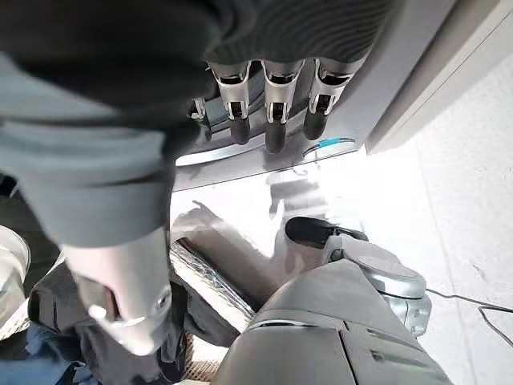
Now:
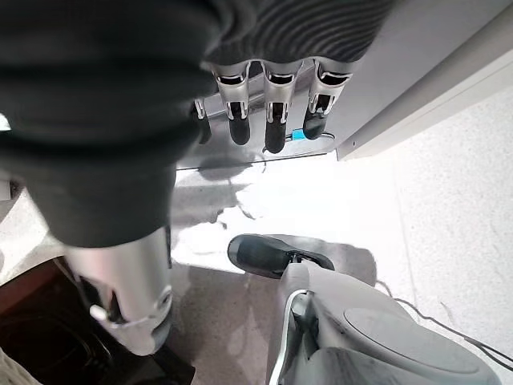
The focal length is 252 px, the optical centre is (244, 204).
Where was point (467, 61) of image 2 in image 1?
[410, 88]
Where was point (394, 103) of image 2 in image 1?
[383, 112]
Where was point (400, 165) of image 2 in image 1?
[424, 150]
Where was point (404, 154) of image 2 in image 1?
[428, 140]
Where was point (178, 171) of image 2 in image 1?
[238, 175]
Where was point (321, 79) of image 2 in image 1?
on the gripper
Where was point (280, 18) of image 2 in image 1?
on the gripper
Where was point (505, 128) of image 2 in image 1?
out of view
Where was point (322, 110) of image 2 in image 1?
on the gripper
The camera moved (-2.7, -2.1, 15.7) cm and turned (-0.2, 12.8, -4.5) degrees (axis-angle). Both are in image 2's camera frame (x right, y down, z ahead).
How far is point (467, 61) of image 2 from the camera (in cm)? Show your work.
Match in image 1: (410, 88)
Lens distortion: small
Corrected for the turn = (410, 88) rotated by (0.2, -12.8, 4.5) degrees = (346, 110)
Shift in x = 346 - 467 = -121 px
Pixels from centre = 346 - 244 = 102 px
Depth = (focal length × move right - pixels from centre × move ahead) / shift = (252 × (-2.7) - 102 × 15.7) / (-121) = (-680.4 - 1601.4) / (-121) = -2281.8 / (-121) = 18.9 cm
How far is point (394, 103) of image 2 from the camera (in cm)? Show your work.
Match in image 1: (383, 112)
Lens distortion: small
Corrected for the turn = (383, 112) rotated by (0.2, -12.8, 4.5) degrees = (323, 128)
Shift in x = 323 - 394 = -71 px
Pixels from centre = 323 - 244 = 79 px
Depth = (focal length × move right - pixels from centre × move ahead) / shift = (252 × (-2.7) - 79 × 15.7) / (-71) = (-680.4 - 1240.3) / (-71) = -1920.7 / (-71) = 27.1 cm
